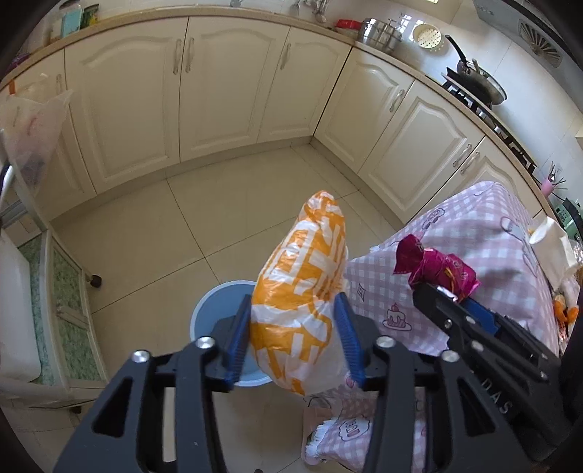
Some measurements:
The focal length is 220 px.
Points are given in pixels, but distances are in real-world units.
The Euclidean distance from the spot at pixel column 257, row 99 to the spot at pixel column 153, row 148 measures 510 mm.
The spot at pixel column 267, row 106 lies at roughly 948 mm from the camera.
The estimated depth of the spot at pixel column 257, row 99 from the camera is 876 mm.
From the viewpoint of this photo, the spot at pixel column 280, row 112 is 1030 mm away.
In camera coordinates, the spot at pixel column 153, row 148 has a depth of 750 mm.
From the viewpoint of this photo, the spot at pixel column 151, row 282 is 678 mm away.
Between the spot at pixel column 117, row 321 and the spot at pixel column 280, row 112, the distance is 1192 mm.
